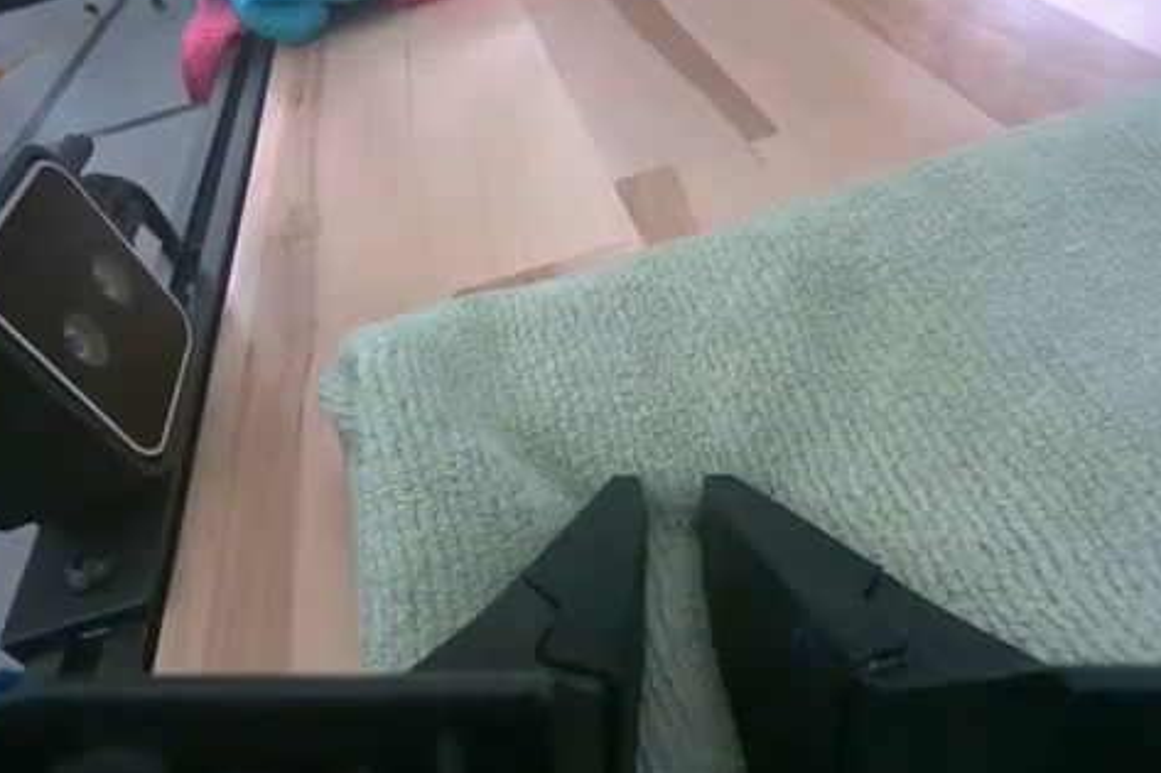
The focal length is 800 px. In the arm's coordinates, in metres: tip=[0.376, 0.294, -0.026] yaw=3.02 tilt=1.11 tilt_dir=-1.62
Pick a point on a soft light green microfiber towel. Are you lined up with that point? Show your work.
Soft light green microfiber towel: pixel (1022, 354)
Going straight down, the gripper lands at: (681, 537)
Offset right in the image ≈ 0.057 m
Offset up in the image ≈ 0.028 m
Image right, in the arm's axes = (cos(yaw), sin(yaw)) = (cos(3.02), sin(3.02)) = (-0.993, 0.121)
Image up, in the arm's axes = (-sin(yaw), cos(yaw)) = (-0.121, -0.993)
Move = offset right × image right + offset up × image up = 0.057 × (-0.993, 0.121) + 0.028 × (-0.121, -0.993) = (-0.060, -0.021) m
Goal = tip + move = (0.376, 0.294) + (-0.060, -0.021) = (0.316, 0.273) m
Length of the move = √((-0.060)² + (-0.021)²) = 0.064 m
Lined up (within 0.02 m)? 0.064 ≥ 0.02, so no
